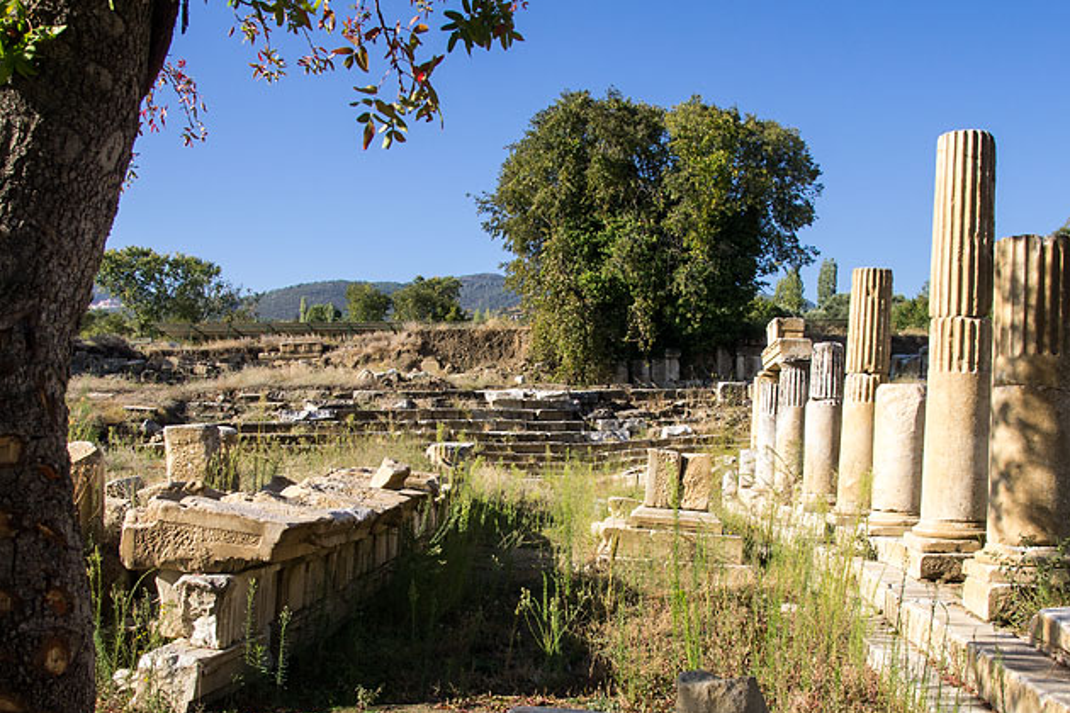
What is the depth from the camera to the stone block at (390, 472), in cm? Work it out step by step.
Opposite edges: (372, 474), (409, 474)
Actual size parallel to the image plane: about 32.1 cm
Apparent size = 409 - 372 = 37 px
Focal length: about 1000 px
Depth = focal length * actual size / apparent size = 1000 * 32.1 / 37 = 867.6 cm
